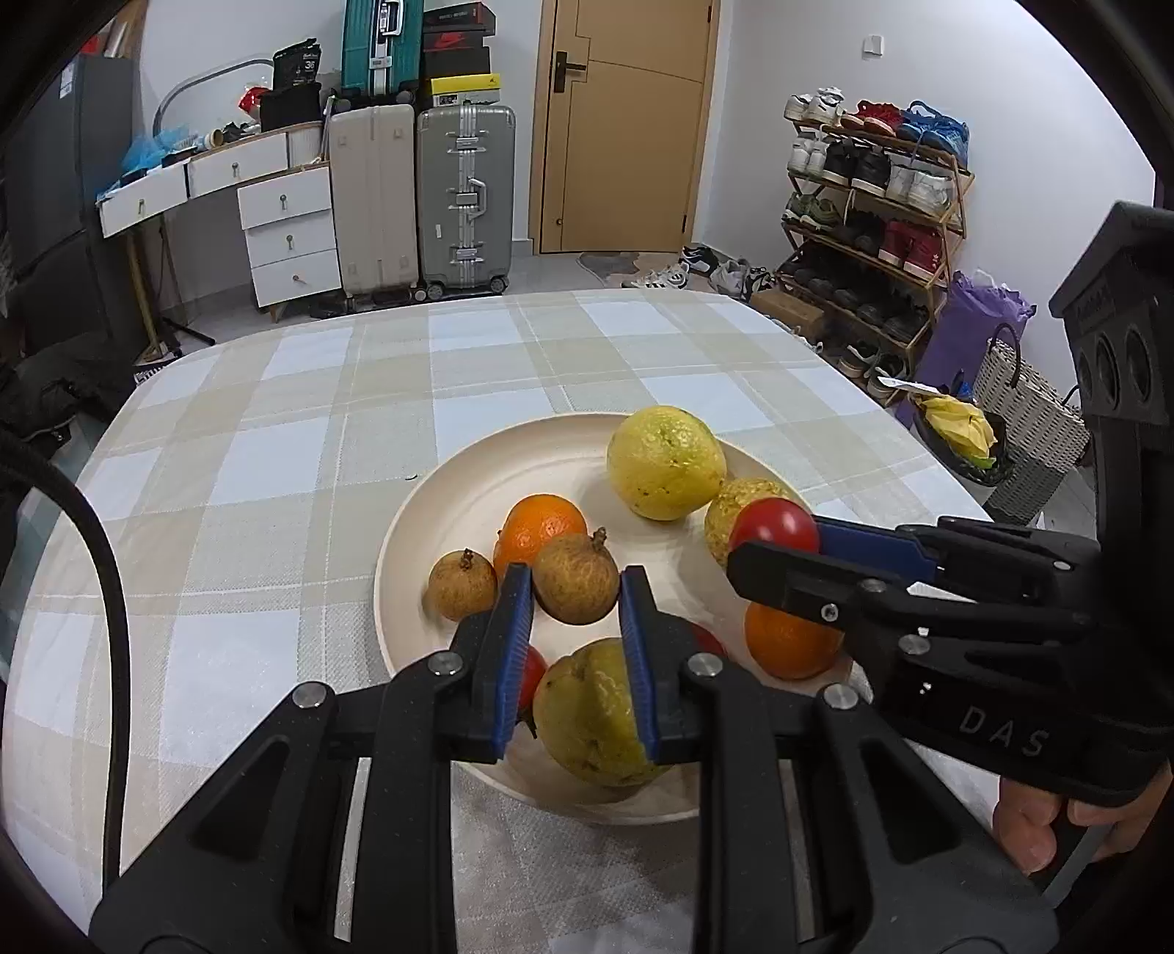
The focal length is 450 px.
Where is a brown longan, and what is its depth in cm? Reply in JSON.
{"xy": [577, 578], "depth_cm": 12.2}
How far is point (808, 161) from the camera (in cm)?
135.0
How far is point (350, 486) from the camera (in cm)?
26.0
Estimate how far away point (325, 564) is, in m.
0.215
